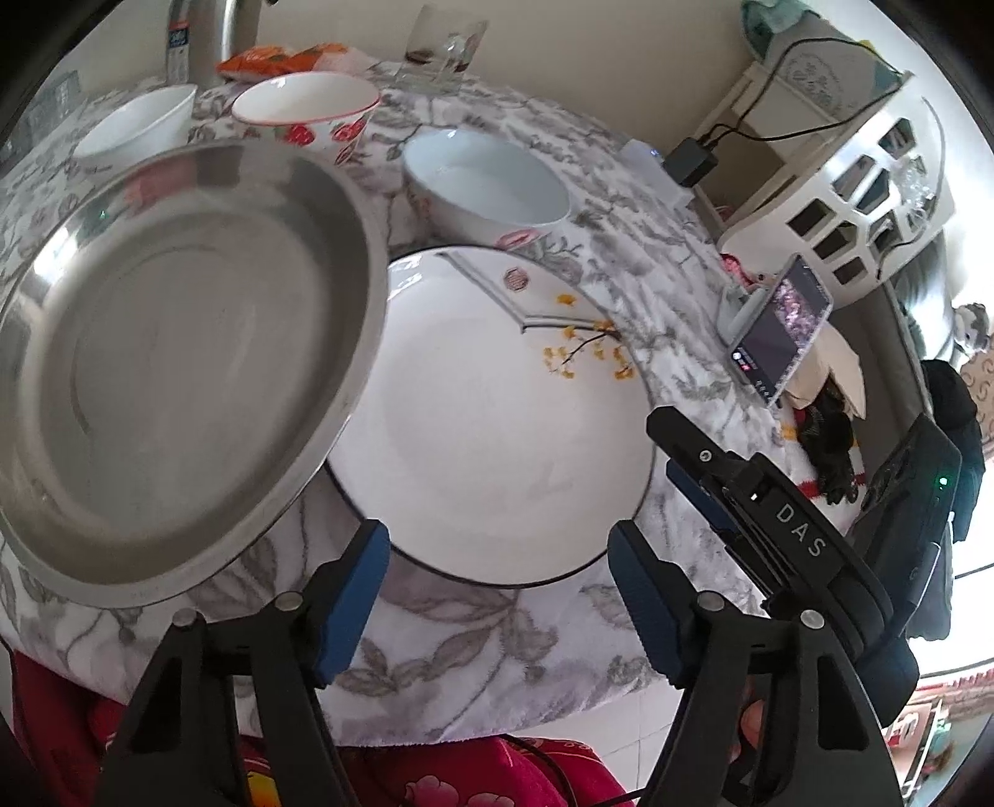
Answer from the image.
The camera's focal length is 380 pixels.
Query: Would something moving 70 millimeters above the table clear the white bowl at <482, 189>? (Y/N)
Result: Y
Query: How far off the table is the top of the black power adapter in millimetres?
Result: Measured up from the table, the highest point of the black power adapter is at 88 millimeters.
